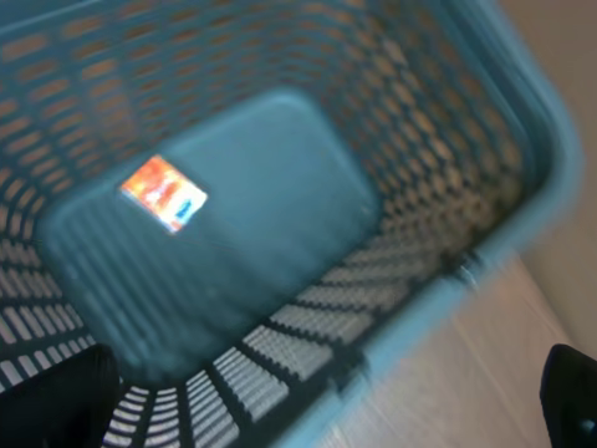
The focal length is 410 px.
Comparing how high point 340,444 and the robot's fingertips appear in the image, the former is lower.
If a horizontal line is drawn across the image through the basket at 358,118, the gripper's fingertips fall below it.
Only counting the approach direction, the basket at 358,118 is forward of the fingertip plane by 16.9 inches.
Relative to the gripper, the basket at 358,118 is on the right.
